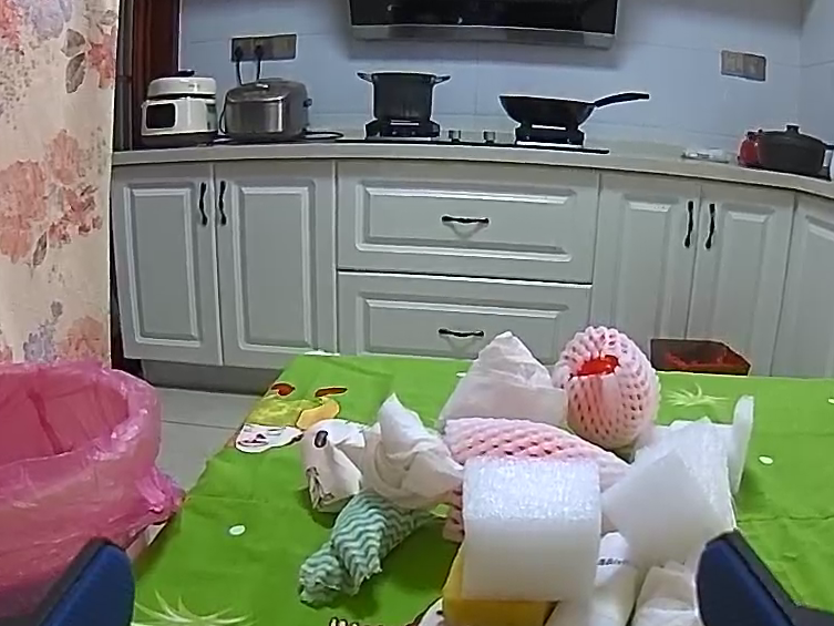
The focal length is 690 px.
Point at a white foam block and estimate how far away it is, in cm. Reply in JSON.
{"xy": [532, 515], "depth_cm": 30.6}
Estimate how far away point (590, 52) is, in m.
2.165
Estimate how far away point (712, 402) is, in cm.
61.7
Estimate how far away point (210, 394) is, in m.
2.170
